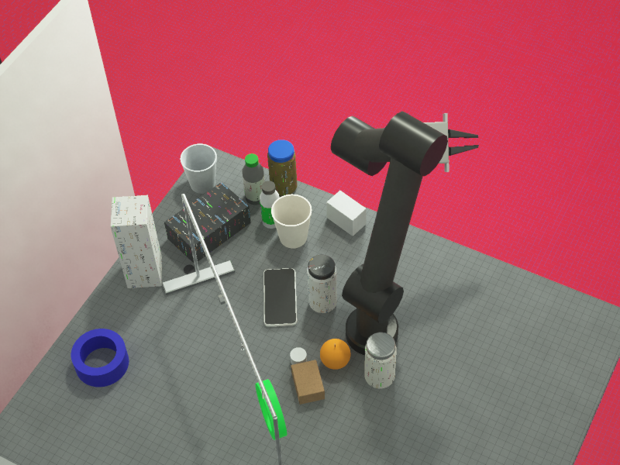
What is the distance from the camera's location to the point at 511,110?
379.8 cm

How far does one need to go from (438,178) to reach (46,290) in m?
1.309

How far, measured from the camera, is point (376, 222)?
2220 millimetres

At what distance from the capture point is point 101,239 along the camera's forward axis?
3.106 metres

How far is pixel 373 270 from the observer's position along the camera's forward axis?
2.271 metres

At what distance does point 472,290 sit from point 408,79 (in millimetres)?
1502

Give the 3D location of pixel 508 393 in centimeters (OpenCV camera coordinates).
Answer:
(40.5, 32.9, 238.2)

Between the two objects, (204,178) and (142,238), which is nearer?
(142,238)

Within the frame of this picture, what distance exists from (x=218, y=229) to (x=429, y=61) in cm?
159.7

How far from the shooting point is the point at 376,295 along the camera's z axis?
7.550 ft

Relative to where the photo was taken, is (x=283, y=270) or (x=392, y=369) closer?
(x=392, y=369)

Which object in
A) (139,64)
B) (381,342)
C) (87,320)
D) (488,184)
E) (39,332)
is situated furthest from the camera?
(139,64)

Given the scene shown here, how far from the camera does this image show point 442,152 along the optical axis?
2.120 meters

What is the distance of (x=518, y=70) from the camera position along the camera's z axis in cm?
390.3

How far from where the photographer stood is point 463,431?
233.4cm

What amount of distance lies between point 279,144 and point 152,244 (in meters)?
0.385

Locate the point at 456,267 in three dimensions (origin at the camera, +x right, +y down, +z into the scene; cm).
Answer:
(32.4, 7.8, 257.1)
